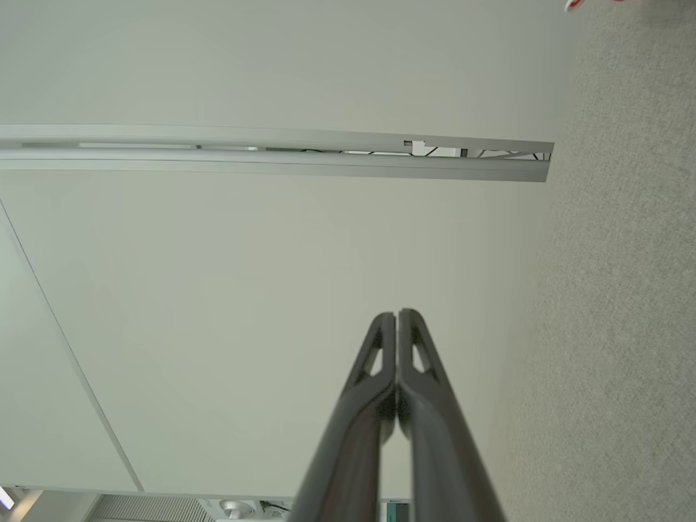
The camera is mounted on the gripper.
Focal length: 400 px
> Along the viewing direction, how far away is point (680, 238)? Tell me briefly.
Close to 17.4 cm.
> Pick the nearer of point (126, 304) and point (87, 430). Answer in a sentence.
The nearer one is point (126, 304).
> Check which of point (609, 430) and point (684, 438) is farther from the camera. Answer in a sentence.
Point (609, 430) is farther.
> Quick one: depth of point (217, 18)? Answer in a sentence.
I'd estimate 64.5 cm.
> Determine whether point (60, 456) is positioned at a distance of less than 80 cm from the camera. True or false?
false
